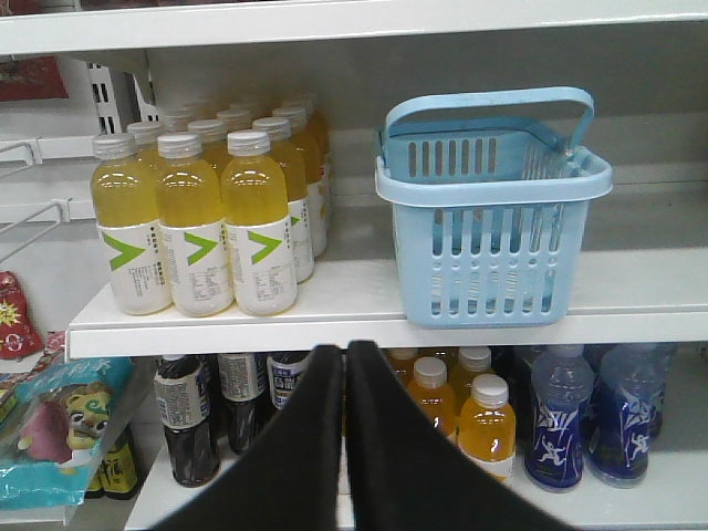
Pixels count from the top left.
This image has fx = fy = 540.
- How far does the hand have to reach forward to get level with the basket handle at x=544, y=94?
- Roughly 0.342 meters.
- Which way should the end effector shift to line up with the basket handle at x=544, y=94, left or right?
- It's right for the basket handle at x=544, y=94.
